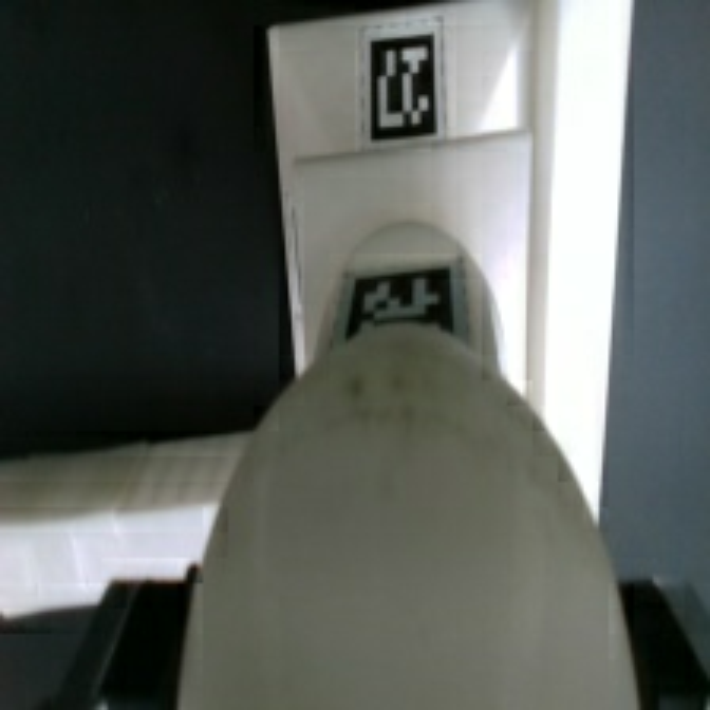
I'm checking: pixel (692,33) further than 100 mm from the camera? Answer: Yes.
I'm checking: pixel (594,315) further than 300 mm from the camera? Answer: No.
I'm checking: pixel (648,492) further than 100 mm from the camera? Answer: Yes.
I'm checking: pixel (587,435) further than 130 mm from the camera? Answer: Yes.
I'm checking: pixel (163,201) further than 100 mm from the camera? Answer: Yes.
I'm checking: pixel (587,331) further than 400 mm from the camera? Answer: No.
